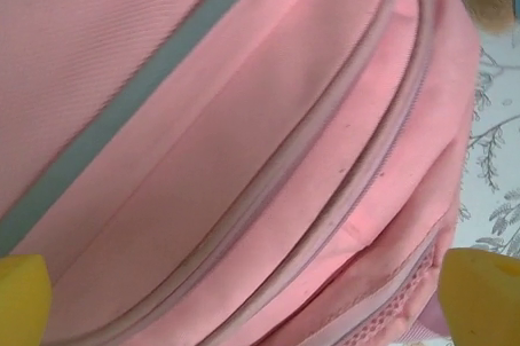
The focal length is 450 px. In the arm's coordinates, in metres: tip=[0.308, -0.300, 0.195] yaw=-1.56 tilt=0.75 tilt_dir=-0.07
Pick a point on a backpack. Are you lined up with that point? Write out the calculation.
Backpack: pixel (171, 67)
Going straight down, the gripper lands at: (230, 261)
Offset right in the picture ≈ -0.021 m
Offset up in the picture ≈ 0.068 m
Picture right, in the arm's axes = (cos(yaw), sin(yaw)) = (cos(-1.56), sin(-1.56)) = (0.011, -1.000)
Picture up, in the arm's axes = (-sin(yaw), cos(yaw)) = (1.000, 0.011)
Move = offset right × picture right + offset up × picture up = -0.021 × (0.011, -1.000) + 0.068 × (1.000, 0.011) = (0.068, 0.022) m
New position = tip + move = (0.308, -0.300) + (0.068, 0.022) = (0.376, -0.278) m
Length of the move = √(0.068² + 0.022²) = 0.071 m
Lined up (within 0.02 m)? 0.071 ≥ 0.02, so no
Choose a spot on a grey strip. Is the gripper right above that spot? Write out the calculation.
Grey strip: pixel (8, 233)
Going straight down, the gripper lands at: (230, 261)
Offset right in the picture ≈ -0.076 m
Offset up in the picture ≈ 0.010 m
Picture right, in the arm's axes = (cos(yaw), sin(yaw)) = (cos(-1.56), sin(-1.56)) = (0.011, -1.000)
Picture up, in the arm's axes = (-sin(yaw), cos(yaw)) = (1.000, 0.011)
Move = offset right × picture right + offset up × picture up = -0.076 × (0.011, -1.000) + 0.010 × (1.000, 0.011) = (0.009, 0.076) m
New position = tip + move = (0.308, -0.300) + (0.009, 0.076) = (0.317, -0.224) m
Length of the move = √(0.009² + 0.076²) = 0.077 m
Lined up (within 0.02 m)? 0.077 ≥ 0.02, so no
